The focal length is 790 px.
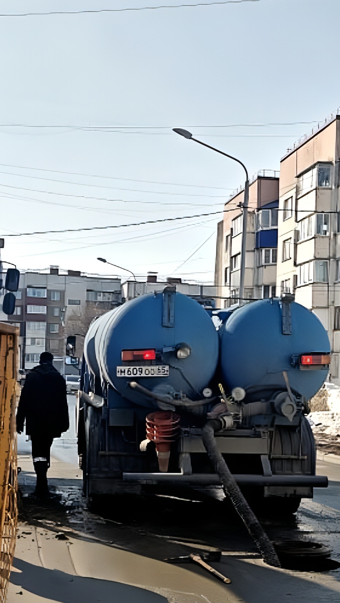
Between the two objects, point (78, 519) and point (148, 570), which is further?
point (78, 519)

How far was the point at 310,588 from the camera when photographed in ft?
20.7

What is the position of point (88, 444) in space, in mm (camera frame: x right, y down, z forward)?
(-975, 1710, 9347)

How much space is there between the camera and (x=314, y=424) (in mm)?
25711

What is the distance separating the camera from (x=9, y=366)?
303 cm

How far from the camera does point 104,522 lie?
9.05 m

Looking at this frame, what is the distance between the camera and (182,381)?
27.7 ft

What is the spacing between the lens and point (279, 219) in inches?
2057

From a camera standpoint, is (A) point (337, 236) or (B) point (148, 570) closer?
(B) point (148, 570)

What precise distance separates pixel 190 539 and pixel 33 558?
1809 mm

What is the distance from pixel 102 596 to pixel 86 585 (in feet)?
1.10

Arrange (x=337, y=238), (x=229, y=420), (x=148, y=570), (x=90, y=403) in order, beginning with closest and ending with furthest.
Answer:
(x=148, y=570), (x=229, y=420), (x=90, y=403), (x=337, y=238)

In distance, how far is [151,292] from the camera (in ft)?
28.9

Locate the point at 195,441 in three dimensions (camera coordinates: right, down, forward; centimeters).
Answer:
(27, 147, 817)

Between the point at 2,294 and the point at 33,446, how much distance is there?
2311 mm

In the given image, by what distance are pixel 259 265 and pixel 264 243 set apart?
1.99m

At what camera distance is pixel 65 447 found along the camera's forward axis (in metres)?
17.9

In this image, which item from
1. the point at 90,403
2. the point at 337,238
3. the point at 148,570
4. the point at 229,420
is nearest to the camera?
the point at 148,570

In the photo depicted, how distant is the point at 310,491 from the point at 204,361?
1.96 metres

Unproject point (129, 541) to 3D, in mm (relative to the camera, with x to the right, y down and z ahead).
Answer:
(-423, 2482, 8017)

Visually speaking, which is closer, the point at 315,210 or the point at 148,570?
the point at 148,570

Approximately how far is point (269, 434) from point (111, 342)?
6.57ft

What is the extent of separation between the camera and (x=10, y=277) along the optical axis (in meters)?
11.3
